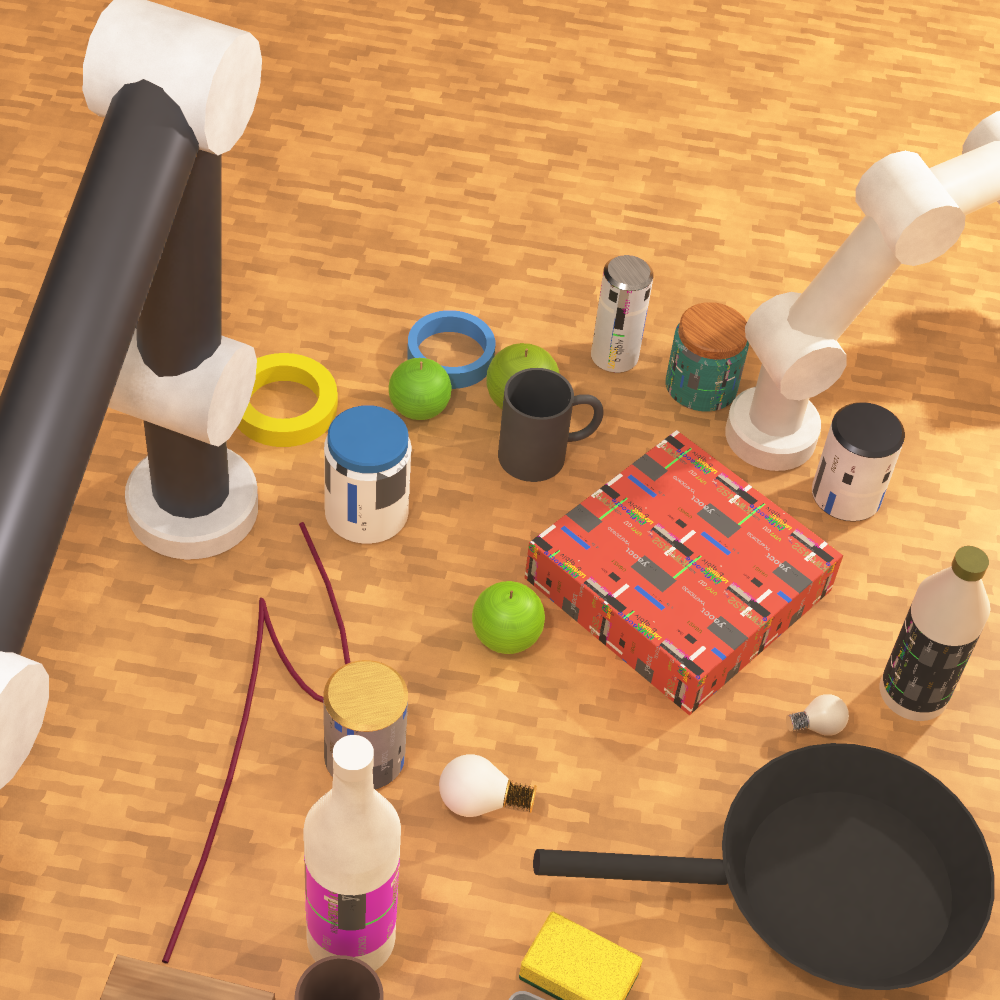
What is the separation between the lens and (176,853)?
1.622m

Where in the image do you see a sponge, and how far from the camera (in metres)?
[578, 963], 1.549 metres

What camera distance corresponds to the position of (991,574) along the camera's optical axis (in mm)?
1882

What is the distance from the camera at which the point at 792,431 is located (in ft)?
6.344

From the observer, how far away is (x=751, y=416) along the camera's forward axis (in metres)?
1.943

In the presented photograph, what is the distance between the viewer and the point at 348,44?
7.736 feet

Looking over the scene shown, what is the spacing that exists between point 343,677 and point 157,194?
1.501ft

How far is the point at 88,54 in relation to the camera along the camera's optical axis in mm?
1445

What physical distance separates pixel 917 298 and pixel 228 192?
81.3 cm

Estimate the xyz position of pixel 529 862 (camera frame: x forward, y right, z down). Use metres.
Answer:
(1.640, 0.026, 0.323)

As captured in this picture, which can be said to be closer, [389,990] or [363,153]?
[389,990]

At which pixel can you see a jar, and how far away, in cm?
(707, 357), 193.0 cm

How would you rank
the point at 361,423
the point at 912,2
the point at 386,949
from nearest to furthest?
1. the point at 386,949
2. the point at 361,423
3. the point at 912,2

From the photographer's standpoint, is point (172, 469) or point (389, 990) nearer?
point (389, 990)

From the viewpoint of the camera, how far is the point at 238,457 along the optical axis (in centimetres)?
186.7

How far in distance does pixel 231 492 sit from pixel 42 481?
0.513 metres

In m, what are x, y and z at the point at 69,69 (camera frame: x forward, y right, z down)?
(2.289, -0.535, -0.535)

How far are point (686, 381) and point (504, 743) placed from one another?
47.4 centimetres

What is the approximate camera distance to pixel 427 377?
1920mm
